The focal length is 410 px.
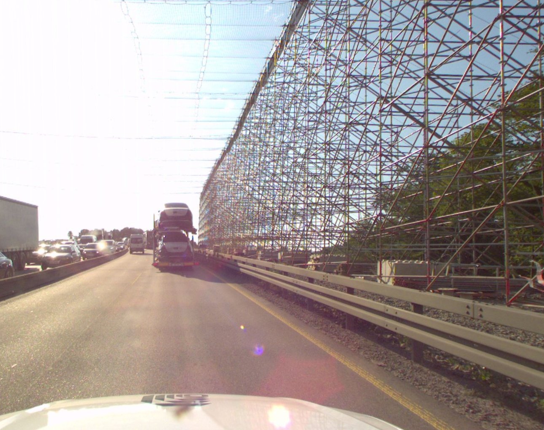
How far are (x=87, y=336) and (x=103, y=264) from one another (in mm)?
23467

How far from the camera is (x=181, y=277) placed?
57.1ft

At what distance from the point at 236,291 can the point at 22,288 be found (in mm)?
6916

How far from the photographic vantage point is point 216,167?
262 ft

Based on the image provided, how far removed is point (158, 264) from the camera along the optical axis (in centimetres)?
2068

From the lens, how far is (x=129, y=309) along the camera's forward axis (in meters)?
8.72

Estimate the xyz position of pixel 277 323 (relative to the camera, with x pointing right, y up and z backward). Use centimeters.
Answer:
(5, -199, -774)

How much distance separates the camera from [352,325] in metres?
7.67

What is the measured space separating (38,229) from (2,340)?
2204 cm

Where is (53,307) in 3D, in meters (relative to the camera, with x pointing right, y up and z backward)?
(-5.10, -2.15, -8.67)

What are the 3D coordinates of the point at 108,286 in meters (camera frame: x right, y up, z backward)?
(-5.69, -2.46, -13.39)

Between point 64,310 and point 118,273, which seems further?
point 118,273

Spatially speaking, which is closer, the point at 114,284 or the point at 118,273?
the point at 114,284

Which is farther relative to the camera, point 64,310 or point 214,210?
point 214,210

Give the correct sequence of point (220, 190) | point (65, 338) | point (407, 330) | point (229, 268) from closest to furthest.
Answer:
point (407, 330)
point (65, 338)
point (229, 268)
point (220, 190)

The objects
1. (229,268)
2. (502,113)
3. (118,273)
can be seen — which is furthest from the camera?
(229,268)

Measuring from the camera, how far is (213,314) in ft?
27.8

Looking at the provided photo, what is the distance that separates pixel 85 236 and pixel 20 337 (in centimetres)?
5126

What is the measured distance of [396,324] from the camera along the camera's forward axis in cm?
557

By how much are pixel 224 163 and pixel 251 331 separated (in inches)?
2308

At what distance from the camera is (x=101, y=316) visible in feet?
25.8

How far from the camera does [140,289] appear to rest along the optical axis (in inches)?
499

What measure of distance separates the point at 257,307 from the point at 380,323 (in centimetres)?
410
